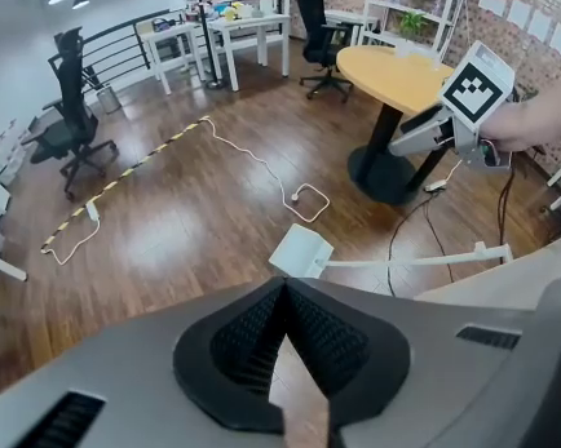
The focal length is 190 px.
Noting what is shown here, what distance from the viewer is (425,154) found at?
4.374 feet

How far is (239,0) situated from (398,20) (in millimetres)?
2607

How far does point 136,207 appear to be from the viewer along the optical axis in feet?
3.74

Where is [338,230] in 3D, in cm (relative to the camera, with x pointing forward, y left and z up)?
(109.5, -32.4, -4.3)

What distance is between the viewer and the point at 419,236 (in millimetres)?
1048

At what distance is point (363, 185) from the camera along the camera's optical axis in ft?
3.94

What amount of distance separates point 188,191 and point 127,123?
1327 millimetres

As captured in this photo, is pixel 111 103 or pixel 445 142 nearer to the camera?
pixel 445 142

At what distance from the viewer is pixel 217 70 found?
1844 millimetres

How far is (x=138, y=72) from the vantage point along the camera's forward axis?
6.442 feet

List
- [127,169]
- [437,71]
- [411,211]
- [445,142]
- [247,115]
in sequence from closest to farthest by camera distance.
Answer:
[445,142] → [437,71] → [411,211] → [127,169] → [247,115]

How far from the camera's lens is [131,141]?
1.42 meters

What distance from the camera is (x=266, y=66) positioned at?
2.10 meters

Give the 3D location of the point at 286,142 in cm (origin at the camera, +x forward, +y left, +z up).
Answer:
(140.7, -4.3, 62.5)

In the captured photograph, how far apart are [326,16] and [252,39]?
1.64m

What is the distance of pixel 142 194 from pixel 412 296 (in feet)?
5.74

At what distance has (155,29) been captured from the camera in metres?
1.31

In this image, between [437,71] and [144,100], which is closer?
[437,71]

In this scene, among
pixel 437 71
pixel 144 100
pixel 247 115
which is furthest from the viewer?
pixel 144 100

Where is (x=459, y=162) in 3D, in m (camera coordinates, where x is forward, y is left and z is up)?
(1.315, -1.621, 0.469)

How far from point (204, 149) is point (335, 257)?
1200 mm

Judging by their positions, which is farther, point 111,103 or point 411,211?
point 111,103

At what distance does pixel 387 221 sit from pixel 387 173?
0.38 meters
